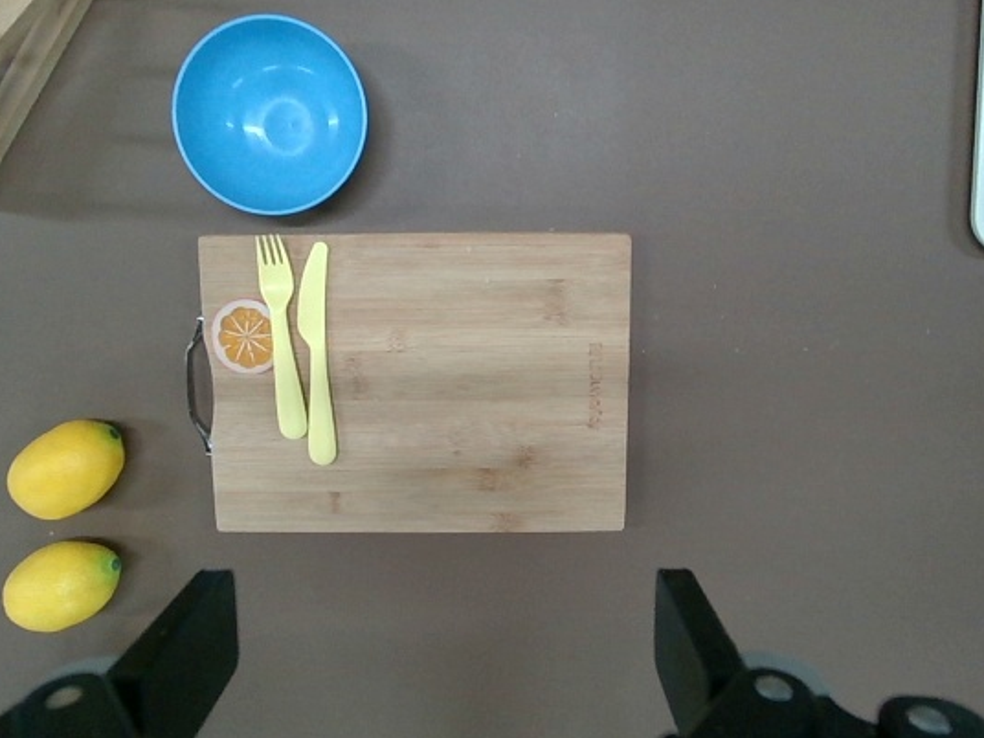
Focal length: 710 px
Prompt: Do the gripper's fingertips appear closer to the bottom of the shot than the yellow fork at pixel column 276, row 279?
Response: yes

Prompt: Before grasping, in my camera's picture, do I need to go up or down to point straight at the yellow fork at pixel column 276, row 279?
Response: up

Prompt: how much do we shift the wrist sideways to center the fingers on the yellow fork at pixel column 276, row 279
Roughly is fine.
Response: left by 15 centimetres

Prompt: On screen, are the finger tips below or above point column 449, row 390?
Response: below

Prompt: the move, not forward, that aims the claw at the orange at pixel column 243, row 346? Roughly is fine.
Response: left by 18 centimetres; up by 1 centimetre

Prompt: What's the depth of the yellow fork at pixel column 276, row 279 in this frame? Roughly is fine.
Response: 54 centimetres

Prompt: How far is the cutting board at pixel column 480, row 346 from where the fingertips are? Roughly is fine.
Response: 39 centimetres

